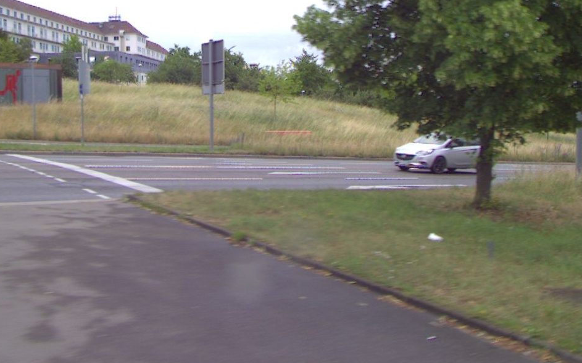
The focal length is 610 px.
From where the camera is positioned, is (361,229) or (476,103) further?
(476,103)

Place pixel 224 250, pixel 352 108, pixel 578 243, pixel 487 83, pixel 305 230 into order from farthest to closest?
pixel 352 108, pixel 487 83, pixel 578 243, pixel 305 230, pixel 224 250

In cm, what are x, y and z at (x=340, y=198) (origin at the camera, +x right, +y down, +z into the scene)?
(77, 26, 1015)

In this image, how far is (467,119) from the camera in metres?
9.82

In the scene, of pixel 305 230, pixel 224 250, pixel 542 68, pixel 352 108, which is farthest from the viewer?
pixel 352 108

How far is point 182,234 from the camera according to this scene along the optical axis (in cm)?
724

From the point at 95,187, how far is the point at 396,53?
579 centimetres

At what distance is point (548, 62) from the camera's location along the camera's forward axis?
9658 millimetres

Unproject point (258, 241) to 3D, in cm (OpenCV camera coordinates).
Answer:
(-39, 65, 699)

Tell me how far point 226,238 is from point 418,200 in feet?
16.0

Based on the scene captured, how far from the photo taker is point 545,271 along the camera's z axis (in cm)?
661

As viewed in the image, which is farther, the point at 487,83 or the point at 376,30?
the point at 376,30

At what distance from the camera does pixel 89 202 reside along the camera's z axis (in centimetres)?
882

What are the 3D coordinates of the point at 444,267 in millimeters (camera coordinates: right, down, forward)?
(1437, 788, 6231)

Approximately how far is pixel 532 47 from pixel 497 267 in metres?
3.61

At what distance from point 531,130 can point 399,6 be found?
3131mm

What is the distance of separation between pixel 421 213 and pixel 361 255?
3235 mm

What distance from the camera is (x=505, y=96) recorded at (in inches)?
367

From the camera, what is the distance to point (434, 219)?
27.8 ft

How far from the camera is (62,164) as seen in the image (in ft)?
48.5

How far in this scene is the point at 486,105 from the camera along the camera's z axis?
943 cm

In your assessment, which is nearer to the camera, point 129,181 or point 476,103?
point 476,103

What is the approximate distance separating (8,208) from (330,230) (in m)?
4.30
